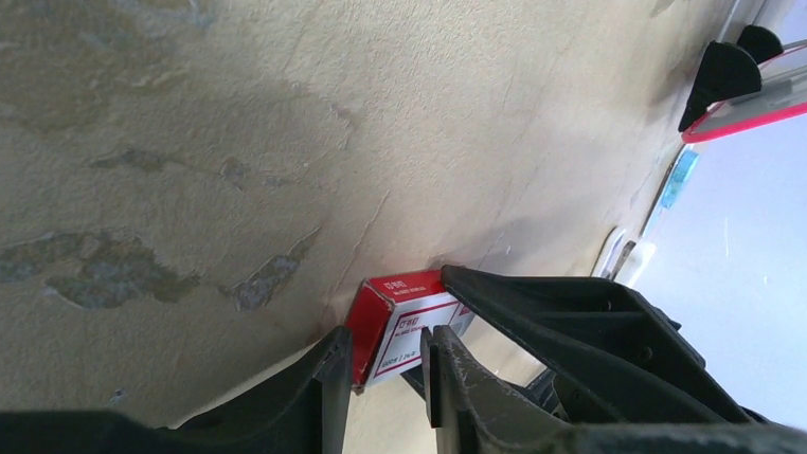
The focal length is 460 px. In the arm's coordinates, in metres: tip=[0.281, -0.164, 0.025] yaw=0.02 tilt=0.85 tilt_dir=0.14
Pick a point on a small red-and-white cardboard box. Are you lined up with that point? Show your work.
Small red-and-white cardboard box: at (404, 304)
Spot straight below the gripper: (381, 325)
Error right in the image: about 0.009 m
Error up in the image: about 0.004 m
Image right, in the arm's axes = (cos(yaw), sin(yaw)) = (cos(0.02), sin(0.02)) = (1.000, 0.020)
Image up, in the arm's axes = (-sin(yaw), cos(yaw)) = (-0.020, 1.000)
Move = error right * image right + error up * image up = 0.009 * (1.000, 0.020) + 0.004 * (-0.020, 1.000) = (0.009, 0.004) m
Target = tip + move = (0.281, -0.164) + (0.009, 0.004) = (0.290, -0.160) m
Length of the move = sqrt(0.009^2 + 0.004^2) = 0.010 m
Lined up (within 0.02 m)? 0.010 < 0.02, so yes
